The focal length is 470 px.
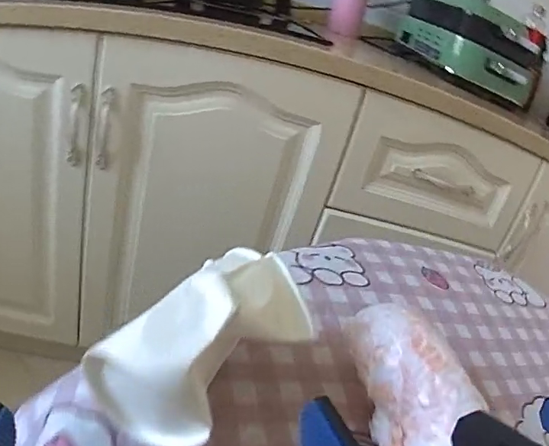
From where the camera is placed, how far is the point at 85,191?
2.502 feet

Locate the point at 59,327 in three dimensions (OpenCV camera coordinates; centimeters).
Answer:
(-46.1, 22.3, 92.1)

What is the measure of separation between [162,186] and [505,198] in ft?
2.156

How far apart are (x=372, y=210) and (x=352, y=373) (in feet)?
2.055

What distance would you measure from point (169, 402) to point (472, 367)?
22.0cm

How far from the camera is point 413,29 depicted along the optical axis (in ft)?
3.293

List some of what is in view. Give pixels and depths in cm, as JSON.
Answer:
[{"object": "white crumpled paper cup", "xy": [191, 354], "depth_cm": 14.7}]

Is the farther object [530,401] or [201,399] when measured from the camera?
[530,401]

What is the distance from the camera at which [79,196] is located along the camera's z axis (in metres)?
0.765

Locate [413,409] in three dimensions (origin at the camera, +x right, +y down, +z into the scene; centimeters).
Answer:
(6.1, 7.4, 18.0)

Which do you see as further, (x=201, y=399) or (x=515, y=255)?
(x=515, y=255)

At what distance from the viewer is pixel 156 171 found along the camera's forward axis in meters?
0.761

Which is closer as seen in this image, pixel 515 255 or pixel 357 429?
pixel 357 429

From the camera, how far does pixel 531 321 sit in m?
0.357

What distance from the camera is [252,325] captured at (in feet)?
0.561

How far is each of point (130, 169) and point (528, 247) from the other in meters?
0.829

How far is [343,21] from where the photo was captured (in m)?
1.056

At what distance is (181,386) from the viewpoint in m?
0.143
